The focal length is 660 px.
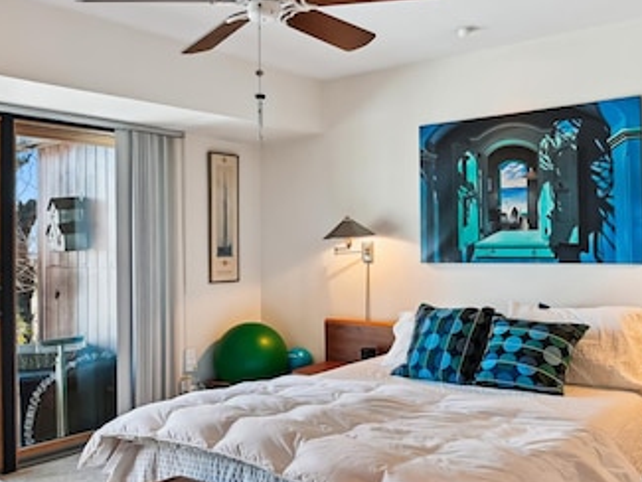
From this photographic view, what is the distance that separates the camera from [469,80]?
14.4 ft

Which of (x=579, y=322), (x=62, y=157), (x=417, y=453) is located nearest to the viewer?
(x=417, y=453)

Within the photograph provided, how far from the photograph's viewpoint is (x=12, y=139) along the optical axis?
156 inches

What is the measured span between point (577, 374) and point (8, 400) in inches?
128

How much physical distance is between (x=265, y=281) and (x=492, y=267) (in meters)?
1.90

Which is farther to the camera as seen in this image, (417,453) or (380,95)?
(380,95)

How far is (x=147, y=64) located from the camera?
3855 mm

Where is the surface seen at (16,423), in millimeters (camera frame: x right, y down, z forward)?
(-1863, 1119, 3924)

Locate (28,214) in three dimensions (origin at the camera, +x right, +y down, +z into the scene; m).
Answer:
(-1.83, -0.16, 4.08)

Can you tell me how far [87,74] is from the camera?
3564mm

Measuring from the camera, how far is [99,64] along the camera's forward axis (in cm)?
362

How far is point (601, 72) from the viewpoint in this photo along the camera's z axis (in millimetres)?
3913

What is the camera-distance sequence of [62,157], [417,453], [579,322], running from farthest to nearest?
[62,157], [579,322], [417,453]

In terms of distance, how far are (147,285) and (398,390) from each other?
6.75ft

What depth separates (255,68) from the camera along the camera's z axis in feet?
14.9

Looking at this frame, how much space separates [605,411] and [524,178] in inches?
66.2

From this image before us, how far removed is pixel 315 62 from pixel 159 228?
5.09ft

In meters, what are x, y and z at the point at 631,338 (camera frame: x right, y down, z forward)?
(1.56, 0.50, 3.39)

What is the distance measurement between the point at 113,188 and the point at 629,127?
3202mm

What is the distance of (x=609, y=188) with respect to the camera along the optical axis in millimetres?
3854

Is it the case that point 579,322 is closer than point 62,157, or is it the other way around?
point 579,322

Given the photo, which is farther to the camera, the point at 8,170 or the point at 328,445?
the point at 8,170

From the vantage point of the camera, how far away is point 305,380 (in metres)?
3.35
